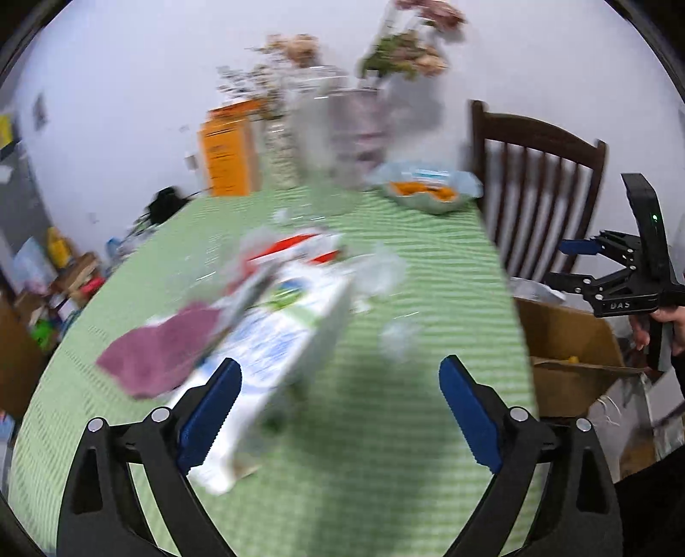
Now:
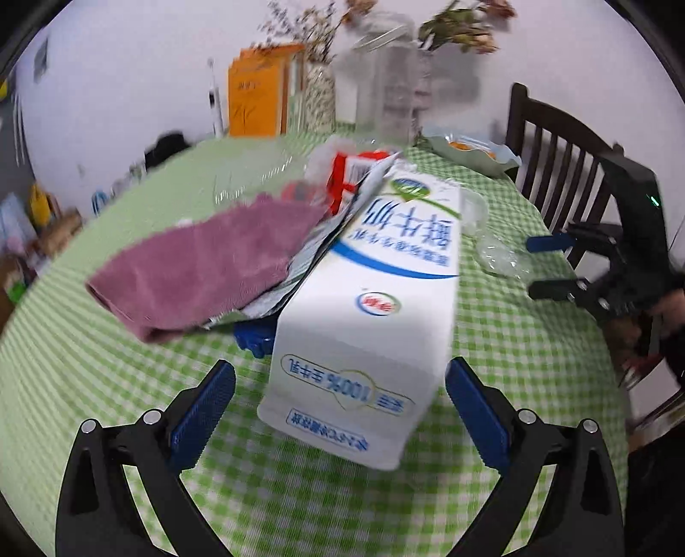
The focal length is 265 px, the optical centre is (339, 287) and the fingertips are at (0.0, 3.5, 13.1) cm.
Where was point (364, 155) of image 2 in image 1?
[273, 248]
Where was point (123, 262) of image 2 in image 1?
[115, 350]
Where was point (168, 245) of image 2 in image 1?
[140, 340]
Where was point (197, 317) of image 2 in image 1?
[158, 390]
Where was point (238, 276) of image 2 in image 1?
[175, 367]
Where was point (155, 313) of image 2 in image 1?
[137, 386]
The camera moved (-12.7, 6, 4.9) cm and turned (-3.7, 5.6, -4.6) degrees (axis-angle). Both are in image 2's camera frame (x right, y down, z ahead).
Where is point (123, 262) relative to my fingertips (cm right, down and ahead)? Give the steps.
In image 1: (115, 350)
Lens distortion: too large to triangulate
Depth ≈ 13.5 cm
Right of the camera ≈ -14.7 cm
Down from the camera ≈ -1.8 cm
Offset = (right, down, depth) − fingertips = (-14.7, -1.8, 13.5) − (0.0, 3.5, 13.1) = (-14.7, -5.3, 0.4) cm
Is that point where the fingertips would close? no
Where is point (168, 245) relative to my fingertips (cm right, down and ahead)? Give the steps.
In image 1: (140, 340)
Lens distortion: too large to triangulate
Depth ≈ 15.3 cm
Right of the camera ≈ -11.8 cm
Down from the camera ≈ -2.9 cm
Offset = (right, down, depth) − fingertips = (-11.8, -2.9, 15.3) − (0.0, 3.5, 13.1) = (-11.8, -6.4, 2.2) cm
Is that point where the fingertips would close? no
